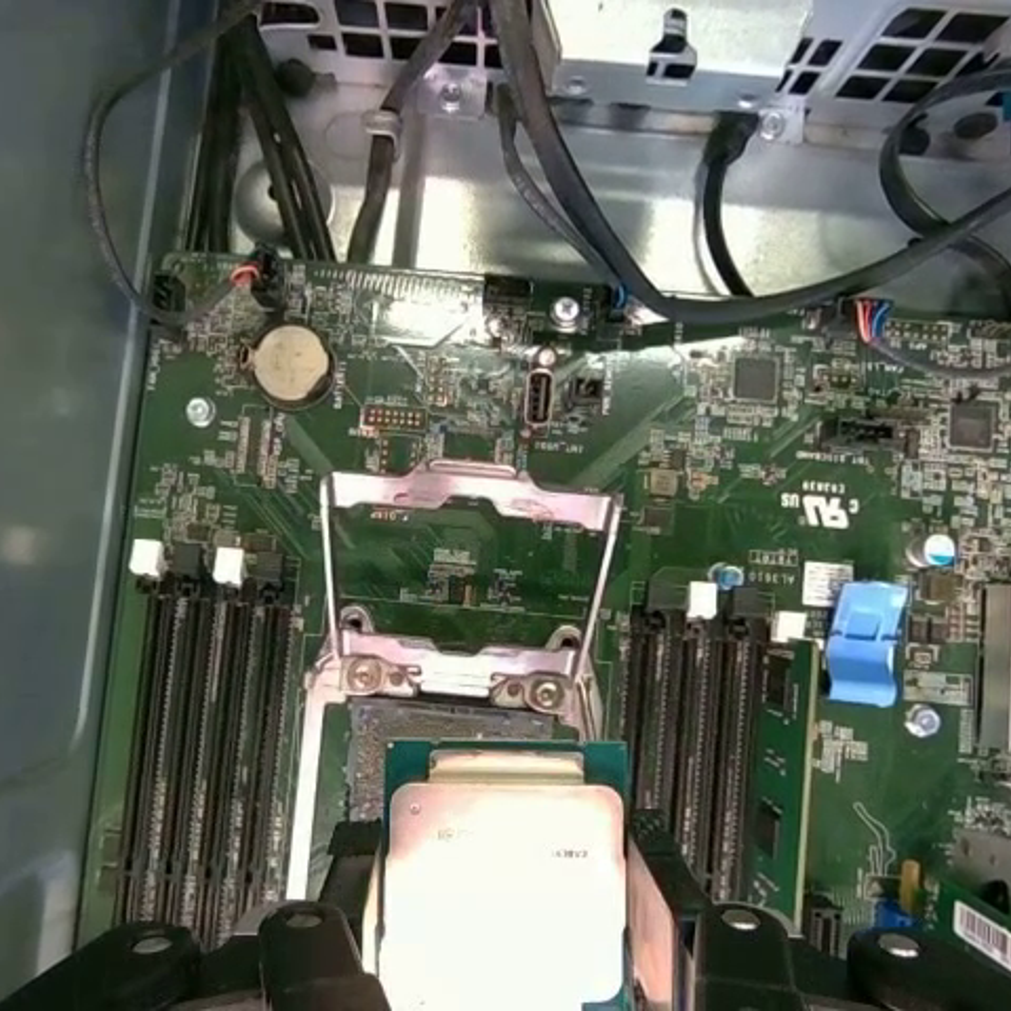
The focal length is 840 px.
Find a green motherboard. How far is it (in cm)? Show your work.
Location: (780, 468)
Edges: (119, 603), (984, 603)
Size in pixels = 984 - 119 = 865 px
True size: about 22.5 cm
Distance = focal length * true size / size in pixels = 840 * 22.5 / 865 = 21.8 cm
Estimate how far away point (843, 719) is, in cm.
21.4
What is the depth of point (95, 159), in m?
0.186
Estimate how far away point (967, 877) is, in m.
0.183
